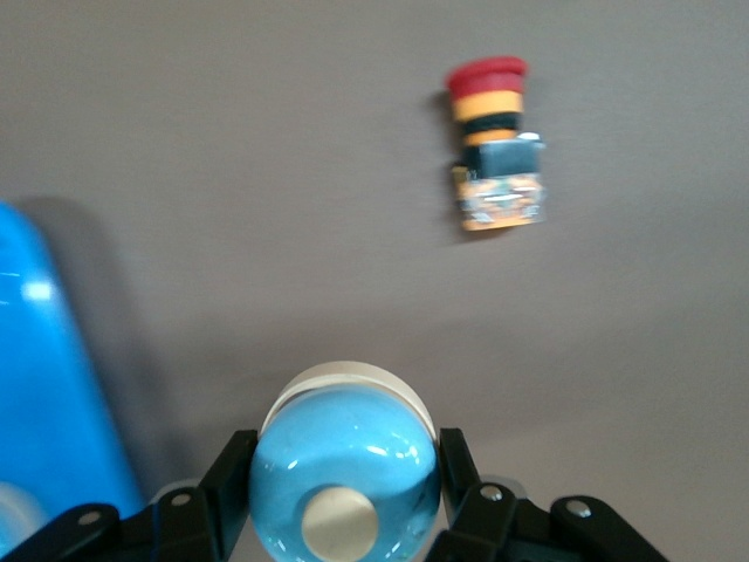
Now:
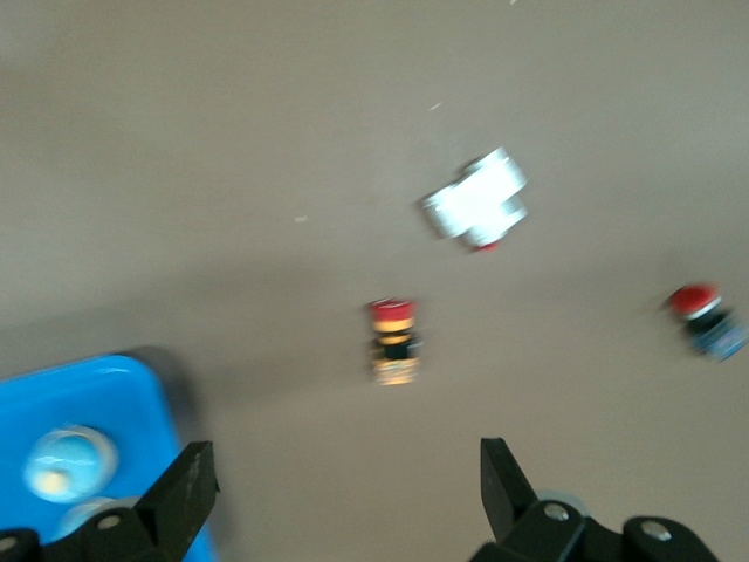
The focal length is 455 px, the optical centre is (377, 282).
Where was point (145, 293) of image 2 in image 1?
[31, 98]
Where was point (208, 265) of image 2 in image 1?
[140, 39]
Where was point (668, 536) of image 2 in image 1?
on the gripper
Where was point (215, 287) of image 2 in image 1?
[155, 80]
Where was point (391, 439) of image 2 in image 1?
[500, 359]
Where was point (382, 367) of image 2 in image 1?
[472, 194]
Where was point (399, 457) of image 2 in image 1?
[518, 393]
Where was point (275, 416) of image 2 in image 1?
[278, 320]
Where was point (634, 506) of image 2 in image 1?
out of view
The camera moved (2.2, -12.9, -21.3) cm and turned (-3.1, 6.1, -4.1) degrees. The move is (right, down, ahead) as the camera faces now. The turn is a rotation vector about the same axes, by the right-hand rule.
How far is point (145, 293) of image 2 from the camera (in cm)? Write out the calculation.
In image 1: (31, 98)
Lens distortion: small
Without the rotation = (31, 98) rotated by (3.1, -6.1, 4.1) degrees = (-46, 20)
Disparity in y = 20 - 293 = -273 px
Pixels from centre = 20 - 282 = -262 px
Depth = (focal length · move down - pixels from centre · move ahead) / disparity = (455 · (-12.9) - (-262) · (-21.3)) / (-273) = (-5869.5 - 5580.6) / (-273) = -11450.1 / (-273) = 41.9 cm
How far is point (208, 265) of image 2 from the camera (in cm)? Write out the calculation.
In image 1: (140, 39)
Lens distortion: small
Without the rotation = (140, 39) rotated by (3.1, -6.1, 4.1) degrees = (86, -31)
Disparity in y = -31 - 265 = -296 px
Pixels from centre = -31 - 282 = -313 px
Depth = (focal length · move down - pixels from centre · move ahead) / disparity = (455 · (-12.9) - (-313) · (-21.3)) / (-296) = (-5869.5 - 6666.9) / (-296) = -12536.4 / (-296) = 42.4 cm
